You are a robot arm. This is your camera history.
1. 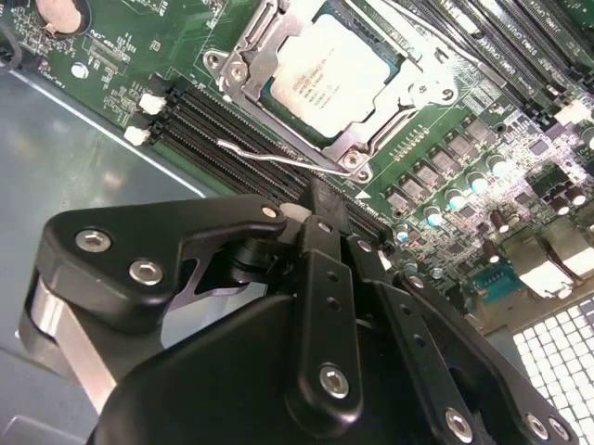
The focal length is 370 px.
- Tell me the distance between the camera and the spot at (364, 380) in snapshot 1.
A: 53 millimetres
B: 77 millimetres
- B
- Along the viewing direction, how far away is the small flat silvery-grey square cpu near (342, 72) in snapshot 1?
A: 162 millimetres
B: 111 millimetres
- A
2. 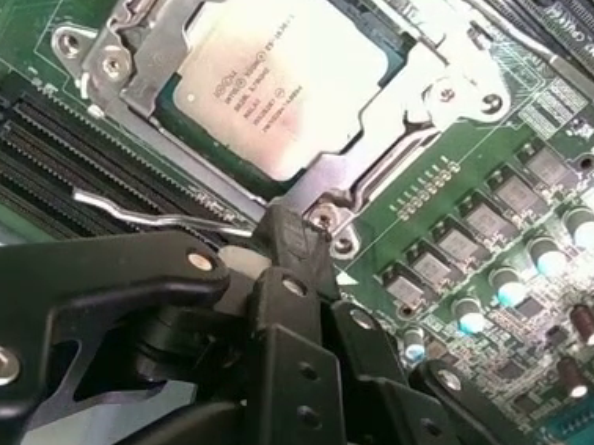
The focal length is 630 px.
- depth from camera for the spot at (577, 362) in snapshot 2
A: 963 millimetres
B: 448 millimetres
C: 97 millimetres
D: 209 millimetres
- D
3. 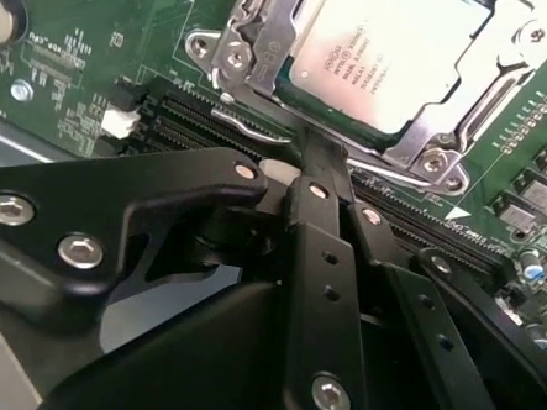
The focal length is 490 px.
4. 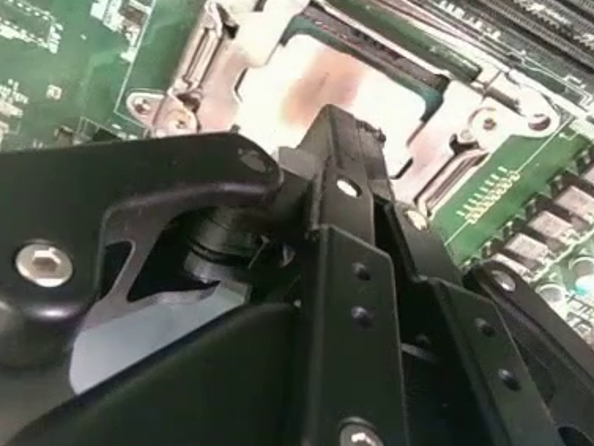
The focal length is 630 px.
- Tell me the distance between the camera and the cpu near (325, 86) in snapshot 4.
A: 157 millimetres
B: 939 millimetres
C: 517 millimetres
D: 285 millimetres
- A
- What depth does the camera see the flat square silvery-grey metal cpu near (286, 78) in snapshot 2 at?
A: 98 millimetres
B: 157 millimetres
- B
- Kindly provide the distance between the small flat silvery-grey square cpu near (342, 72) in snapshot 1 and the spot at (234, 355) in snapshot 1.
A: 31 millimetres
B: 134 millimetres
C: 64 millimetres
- B
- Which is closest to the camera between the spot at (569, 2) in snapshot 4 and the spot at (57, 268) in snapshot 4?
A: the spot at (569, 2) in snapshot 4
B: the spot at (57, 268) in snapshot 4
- B
